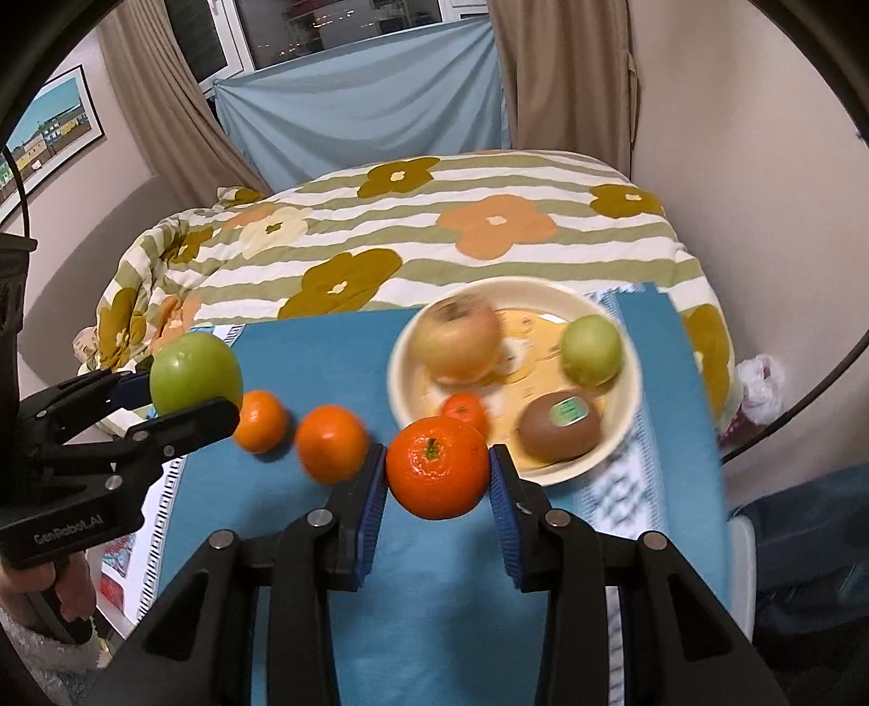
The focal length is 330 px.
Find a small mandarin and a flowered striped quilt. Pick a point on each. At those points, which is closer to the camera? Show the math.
Small mandarin: at (465, 410), depth: about 23.4 cm
Flowered striped quilt: at (435, 228), depth: about 76.5 cm
Depths: 23.4 < 76.5
Closer: small mandarin
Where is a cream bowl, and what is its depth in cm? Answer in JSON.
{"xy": [400, 402], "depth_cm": 24.8}
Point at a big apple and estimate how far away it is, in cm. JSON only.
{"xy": [458, 339], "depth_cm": 23.7}
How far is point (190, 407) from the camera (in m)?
0.109
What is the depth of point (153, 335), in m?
0.766
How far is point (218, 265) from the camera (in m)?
0.910
